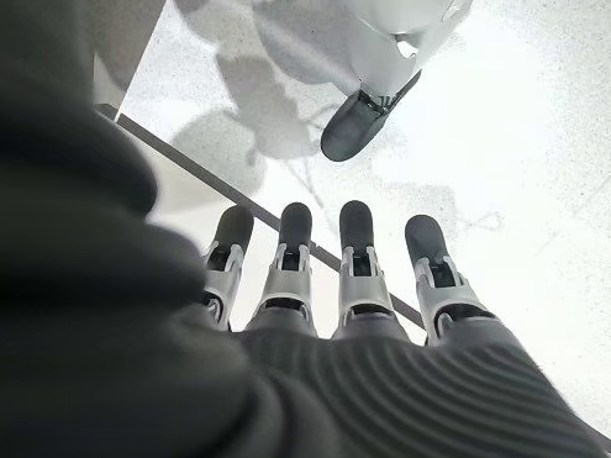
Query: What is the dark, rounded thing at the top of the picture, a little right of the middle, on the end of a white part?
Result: It looks like the dark tip of the robot hand's thumb.
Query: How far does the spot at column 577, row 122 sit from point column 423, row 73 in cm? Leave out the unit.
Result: 20.6
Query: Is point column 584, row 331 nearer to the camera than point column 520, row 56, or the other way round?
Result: point column 520, row 56
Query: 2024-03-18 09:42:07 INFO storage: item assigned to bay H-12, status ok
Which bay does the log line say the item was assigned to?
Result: Bay H-12
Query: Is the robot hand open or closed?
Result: Open
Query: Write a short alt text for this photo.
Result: A robotic hand with dark-tipped fingers reaches out over a pale speckled surface with shadows on it.
